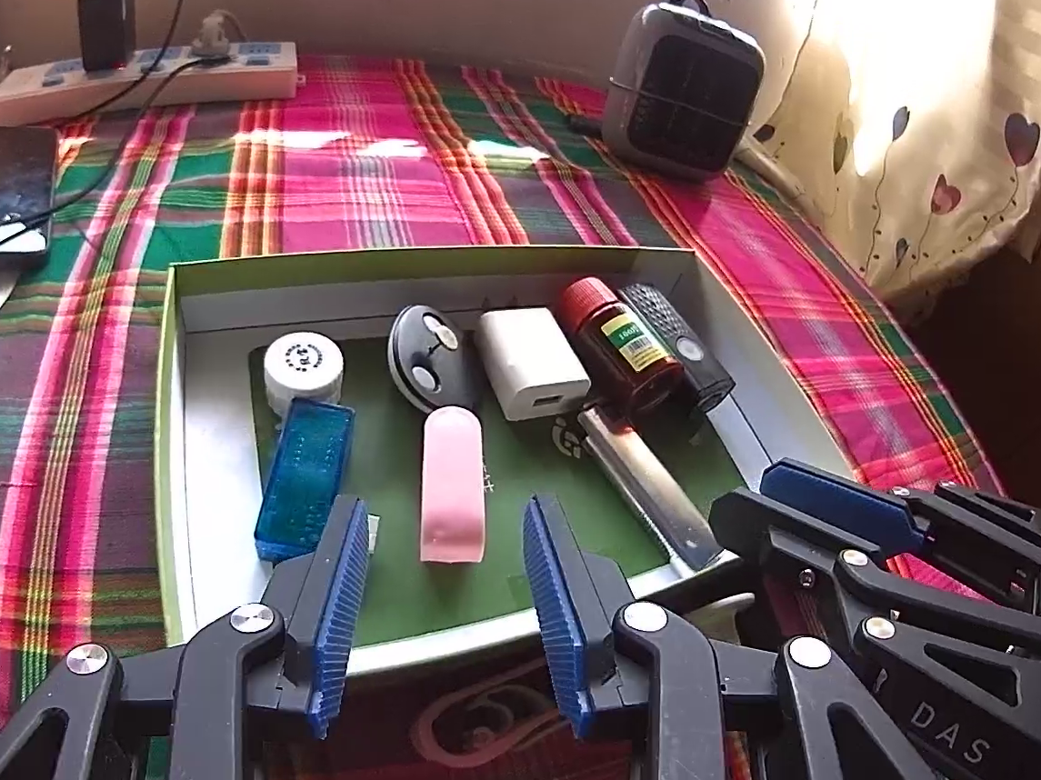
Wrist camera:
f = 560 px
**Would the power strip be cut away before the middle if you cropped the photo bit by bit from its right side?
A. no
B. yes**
A.

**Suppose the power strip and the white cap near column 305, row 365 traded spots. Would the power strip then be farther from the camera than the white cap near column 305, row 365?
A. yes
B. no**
B.

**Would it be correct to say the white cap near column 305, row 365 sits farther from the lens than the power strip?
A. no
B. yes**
A.

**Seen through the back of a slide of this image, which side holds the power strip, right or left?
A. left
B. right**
B.

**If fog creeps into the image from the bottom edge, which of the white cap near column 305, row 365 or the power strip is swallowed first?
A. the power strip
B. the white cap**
B.

